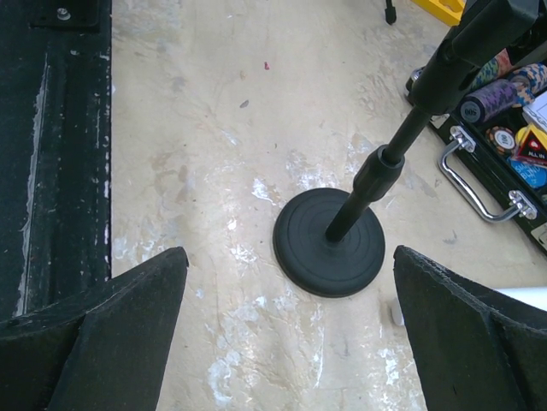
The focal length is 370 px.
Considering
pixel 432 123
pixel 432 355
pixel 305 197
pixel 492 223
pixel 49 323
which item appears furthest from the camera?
pixel 432 123

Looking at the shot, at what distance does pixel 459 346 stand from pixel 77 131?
1.272 feet

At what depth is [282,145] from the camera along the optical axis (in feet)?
1.335

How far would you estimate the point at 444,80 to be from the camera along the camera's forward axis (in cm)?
15.8

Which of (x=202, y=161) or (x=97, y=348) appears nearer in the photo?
(x=97, y=348)

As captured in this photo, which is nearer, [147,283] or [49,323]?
[49,323]

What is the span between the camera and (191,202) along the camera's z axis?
362 mm

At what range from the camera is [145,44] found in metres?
0.444

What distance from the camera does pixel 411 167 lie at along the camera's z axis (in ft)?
1.377

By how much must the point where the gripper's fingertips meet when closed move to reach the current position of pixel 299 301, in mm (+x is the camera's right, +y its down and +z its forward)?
(18, 58, 185)

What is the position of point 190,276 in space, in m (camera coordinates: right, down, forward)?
(-0.073, 0.063, 0.329)

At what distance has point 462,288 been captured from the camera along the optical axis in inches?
3.99

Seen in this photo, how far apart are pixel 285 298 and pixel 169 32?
0.347 metres

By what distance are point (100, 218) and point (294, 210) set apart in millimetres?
177

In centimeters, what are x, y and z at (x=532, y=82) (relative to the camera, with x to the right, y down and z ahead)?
(33.3, -15.8, 45.8)

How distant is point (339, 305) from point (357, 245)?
5.8 centimetres

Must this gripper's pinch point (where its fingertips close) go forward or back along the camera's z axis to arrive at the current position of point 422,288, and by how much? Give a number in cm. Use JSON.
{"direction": "back", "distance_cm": 3.1}

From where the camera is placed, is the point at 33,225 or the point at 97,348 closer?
the point at 97,348

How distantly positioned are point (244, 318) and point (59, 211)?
188 mm

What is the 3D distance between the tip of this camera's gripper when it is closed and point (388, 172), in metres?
0.118

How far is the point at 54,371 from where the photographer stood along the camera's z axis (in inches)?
2.65

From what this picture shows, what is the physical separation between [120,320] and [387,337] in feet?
0.950

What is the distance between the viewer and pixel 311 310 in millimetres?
330

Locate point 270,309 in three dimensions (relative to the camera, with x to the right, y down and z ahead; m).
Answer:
(-0.002, 0.091, 0.326)

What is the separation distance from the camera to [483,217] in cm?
40.2

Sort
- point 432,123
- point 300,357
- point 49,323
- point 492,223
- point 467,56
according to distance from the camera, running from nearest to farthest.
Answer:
point 49,323 < point 467,56 < point 300,357 < point 492,223 < point 432,123

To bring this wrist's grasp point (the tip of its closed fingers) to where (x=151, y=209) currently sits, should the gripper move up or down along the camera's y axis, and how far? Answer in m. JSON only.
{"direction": "up", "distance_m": 0.024}
